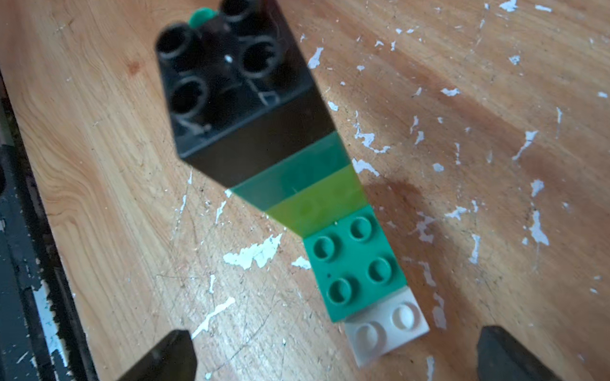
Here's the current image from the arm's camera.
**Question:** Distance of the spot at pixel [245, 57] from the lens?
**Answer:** I'd estimate 2.5 in.

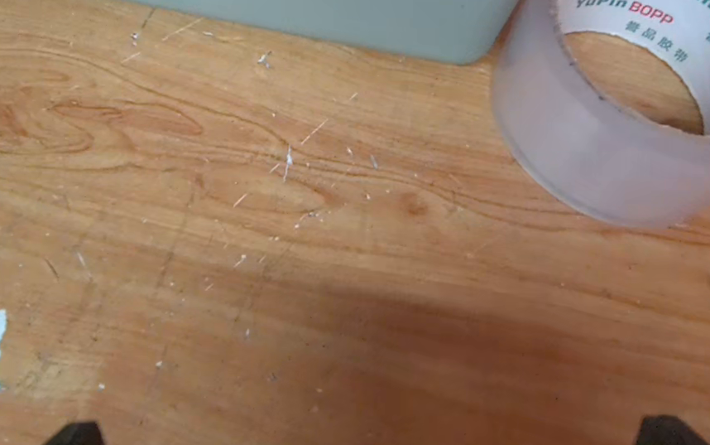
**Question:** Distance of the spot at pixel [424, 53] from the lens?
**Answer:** I'd estimate 8.3 in.

